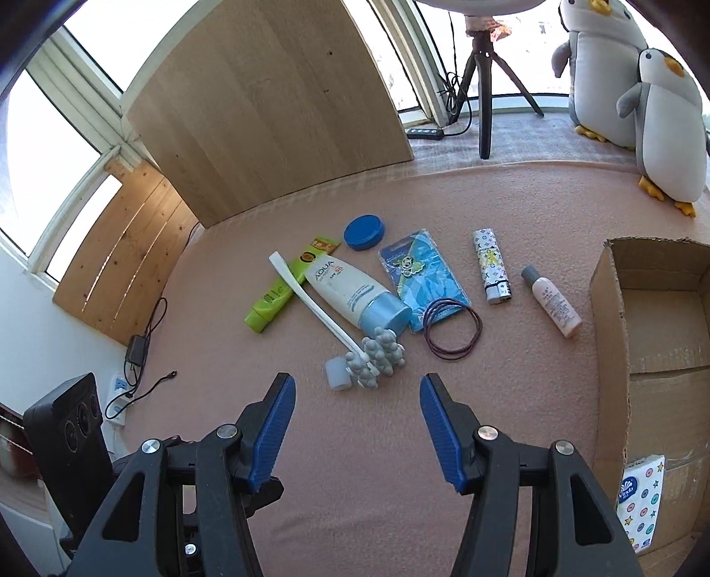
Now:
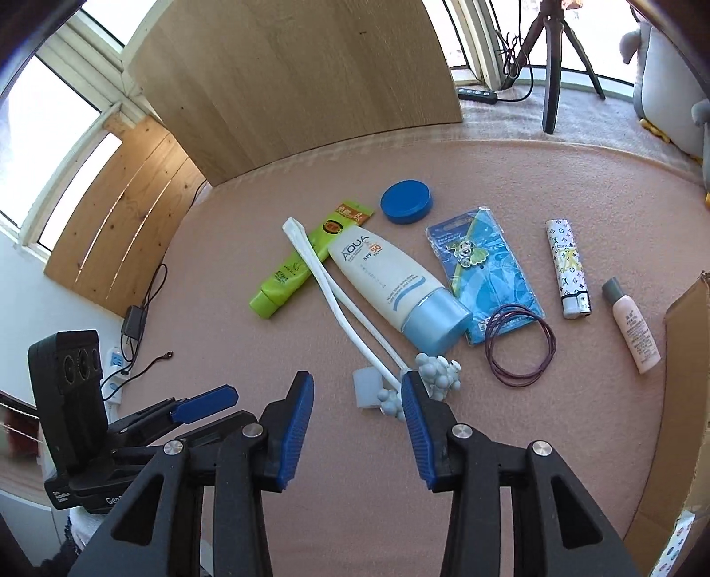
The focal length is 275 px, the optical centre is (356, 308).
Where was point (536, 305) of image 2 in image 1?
[464, 296]
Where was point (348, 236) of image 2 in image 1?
[319, 262]
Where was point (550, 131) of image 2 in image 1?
[486, 156]
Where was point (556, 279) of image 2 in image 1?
[481, 275]
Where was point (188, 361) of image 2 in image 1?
[189, 378]
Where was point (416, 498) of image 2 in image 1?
[383, 459]
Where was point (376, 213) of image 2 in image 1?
[342, 244]
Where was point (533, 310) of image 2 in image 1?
[461, 301]
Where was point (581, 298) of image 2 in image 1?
[501, 286]
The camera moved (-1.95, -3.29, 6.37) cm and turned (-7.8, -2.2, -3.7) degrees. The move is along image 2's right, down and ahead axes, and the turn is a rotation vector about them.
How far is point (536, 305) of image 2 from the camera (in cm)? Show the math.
Match in image 1: (464, 296)
Lens distortion: too large to triangulate
Depth ~ 16.4 cm
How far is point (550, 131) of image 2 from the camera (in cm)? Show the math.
Match in image 1: (486, 156)
Lens distortion: too large to triangulate
Depth ~ 20.8 cm
